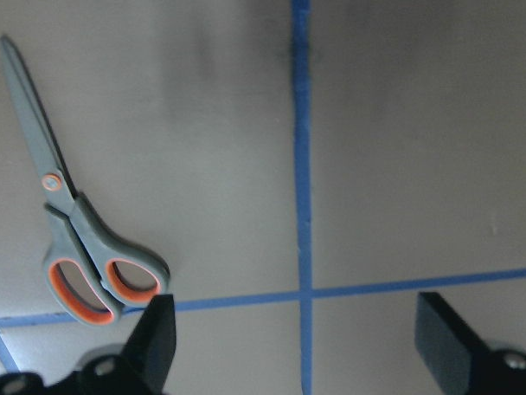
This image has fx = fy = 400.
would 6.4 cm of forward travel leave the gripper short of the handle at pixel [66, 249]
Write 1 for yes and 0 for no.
1
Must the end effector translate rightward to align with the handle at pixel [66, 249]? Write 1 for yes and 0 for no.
0
